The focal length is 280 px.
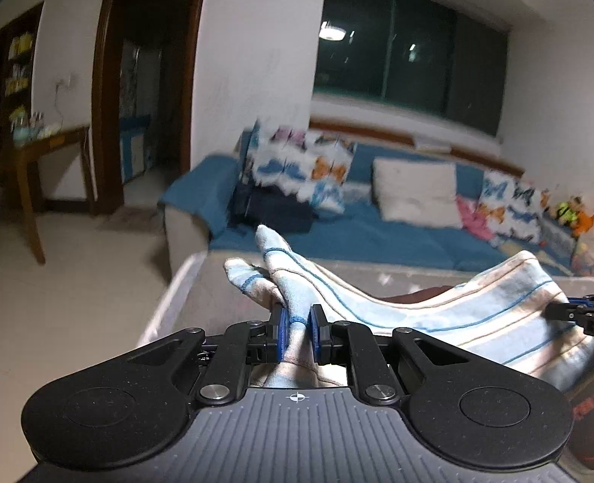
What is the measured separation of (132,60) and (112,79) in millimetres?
1510

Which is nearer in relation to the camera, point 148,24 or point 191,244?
point 191,244

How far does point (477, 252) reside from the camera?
1.347 m

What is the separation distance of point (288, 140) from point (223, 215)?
0.630m

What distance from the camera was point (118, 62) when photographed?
158.3cm

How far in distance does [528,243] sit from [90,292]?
2745 mm

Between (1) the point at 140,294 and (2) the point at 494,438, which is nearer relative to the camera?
(2) the point at 494,438

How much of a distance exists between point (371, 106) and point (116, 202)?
7.388 feet

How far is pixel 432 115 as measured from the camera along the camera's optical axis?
7.189ft

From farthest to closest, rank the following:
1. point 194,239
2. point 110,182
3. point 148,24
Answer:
point 148,24
point 110,182
point 194,239

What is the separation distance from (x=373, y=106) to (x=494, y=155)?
1.403m

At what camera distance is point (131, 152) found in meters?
2.456

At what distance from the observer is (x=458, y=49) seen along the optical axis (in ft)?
6.361

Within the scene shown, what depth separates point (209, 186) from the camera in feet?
3.735

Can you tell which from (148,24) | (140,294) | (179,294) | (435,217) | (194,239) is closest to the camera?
(179,294)

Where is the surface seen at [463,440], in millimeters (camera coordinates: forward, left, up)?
(38, -33, -39)

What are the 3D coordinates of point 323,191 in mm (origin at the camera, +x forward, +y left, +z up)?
(1536, -146, 273)

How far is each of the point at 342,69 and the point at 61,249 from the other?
2.589 metres

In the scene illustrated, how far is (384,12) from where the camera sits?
1.824 meters

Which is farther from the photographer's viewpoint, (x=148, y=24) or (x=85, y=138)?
(x=148, y=24)

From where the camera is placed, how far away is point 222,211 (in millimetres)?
1153

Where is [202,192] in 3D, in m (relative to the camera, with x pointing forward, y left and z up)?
(1.087, 0.379, 0.198)

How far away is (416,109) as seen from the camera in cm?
225.1
